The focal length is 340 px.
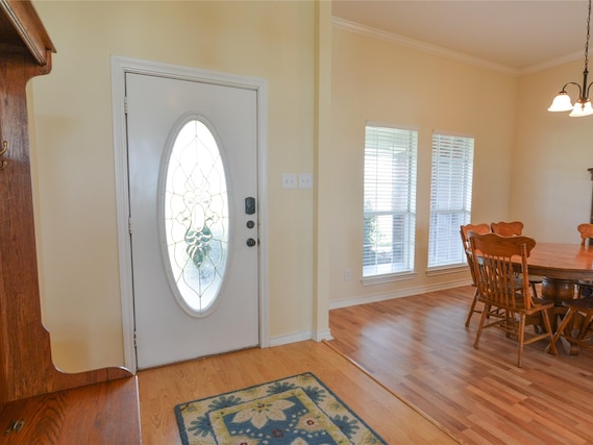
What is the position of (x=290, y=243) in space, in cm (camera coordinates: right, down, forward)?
(-5, 18, 287)

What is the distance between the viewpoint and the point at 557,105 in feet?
9.17

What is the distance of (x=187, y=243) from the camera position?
98.6 inches

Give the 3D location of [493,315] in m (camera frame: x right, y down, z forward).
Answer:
(1.84, 0.87, 3.15)

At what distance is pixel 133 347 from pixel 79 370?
342mm

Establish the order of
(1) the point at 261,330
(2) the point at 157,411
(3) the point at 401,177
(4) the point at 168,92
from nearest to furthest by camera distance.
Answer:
(2) the point at 157,411
(4) the point at 168,92
(1) the point at 261,330
(3) the point at 401,177

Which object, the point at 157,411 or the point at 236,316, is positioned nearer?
the point at 157,411

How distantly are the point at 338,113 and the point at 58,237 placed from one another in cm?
282

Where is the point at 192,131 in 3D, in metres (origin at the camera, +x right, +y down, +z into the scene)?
(-0.76, -0.66, 2.46)

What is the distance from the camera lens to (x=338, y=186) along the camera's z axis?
12.5 feet

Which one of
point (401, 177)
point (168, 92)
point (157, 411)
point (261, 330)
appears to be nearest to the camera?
point (157, 411)

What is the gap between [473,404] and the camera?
2067 millimetres

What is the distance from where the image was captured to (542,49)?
4237 millimetres

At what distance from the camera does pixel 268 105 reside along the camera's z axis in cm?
269

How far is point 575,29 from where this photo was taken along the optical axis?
372cm

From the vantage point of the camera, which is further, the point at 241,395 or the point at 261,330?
the point at 261,330

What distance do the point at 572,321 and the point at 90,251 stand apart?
12.6ft

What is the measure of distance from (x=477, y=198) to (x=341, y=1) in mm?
3232

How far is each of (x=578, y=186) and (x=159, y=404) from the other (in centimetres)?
529

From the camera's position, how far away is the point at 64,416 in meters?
1.05

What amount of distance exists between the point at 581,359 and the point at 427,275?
1935 millimetres

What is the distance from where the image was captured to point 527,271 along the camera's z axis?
2.50 m

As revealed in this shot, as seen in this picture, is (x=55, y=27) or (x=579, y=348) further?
(x=579, y=348)
